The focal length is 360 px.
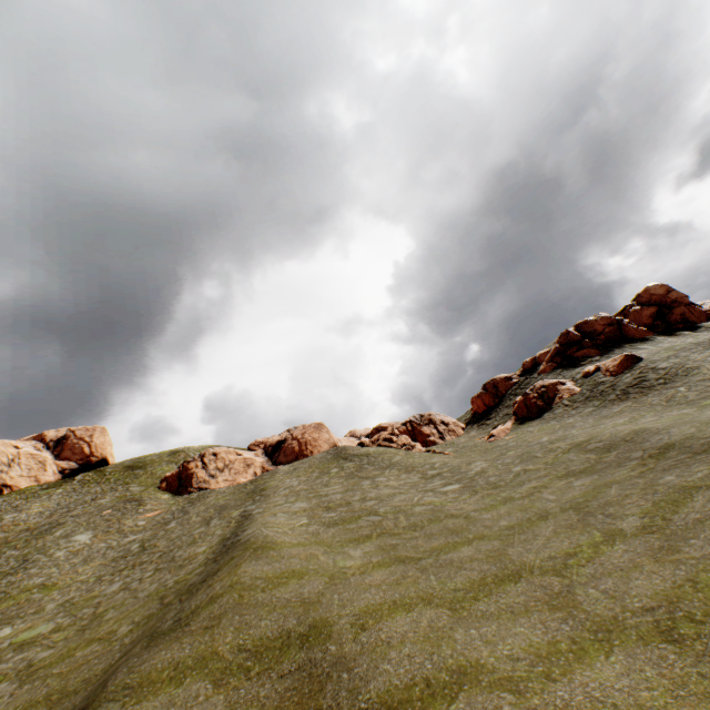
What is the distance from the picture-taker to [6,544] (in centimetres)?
3450

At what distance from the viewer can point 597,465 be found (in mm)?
16562

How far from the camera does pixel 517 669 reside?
262 inches

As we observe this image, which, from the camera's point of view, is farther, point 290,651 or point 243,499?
point 243,499

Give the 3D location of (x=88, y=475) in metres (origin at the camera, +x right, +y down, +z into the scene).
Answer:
(-43.36, 19.56, 57.69)

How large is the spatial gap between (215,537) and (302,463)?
19.2 meters

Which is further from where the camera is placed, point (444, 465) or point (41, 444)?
point (41, 444)

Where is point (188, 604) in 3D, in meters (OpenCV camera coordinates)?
(-6.25, 9.32, 13.29)

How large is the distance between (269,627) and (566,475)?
14.5 meters

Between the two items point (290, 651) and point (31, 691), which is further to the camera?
point (31, 691)

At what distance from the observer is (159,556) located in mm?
23859

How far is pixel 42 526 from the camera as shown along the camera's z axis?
3850cm

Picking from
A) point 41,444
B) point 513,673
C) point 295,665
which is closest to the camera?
point 513,673

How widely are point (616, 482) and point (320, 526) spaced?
13.5 metres

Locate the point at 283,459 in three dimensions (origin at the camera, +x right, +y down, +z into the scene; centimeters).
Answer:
(-967, 1417, 4797)

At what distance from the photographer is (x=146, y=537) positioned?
97.9 feet

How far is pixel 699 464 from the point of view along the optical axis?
1220cm

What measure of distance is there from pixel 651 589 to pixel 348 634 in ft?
23.2

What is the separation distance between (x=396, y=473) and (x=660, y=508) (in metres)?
19.1

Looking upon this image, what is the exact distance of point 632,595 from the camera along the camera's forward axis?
7797 mm

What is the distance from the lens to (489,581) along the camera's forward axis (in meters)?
10.0

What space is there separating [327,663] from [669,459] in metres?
14.1

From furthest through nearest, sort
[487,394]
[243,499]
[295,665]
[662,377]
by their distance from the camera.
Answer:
[487,394]
[243,499]
[662,377]
[295,665]
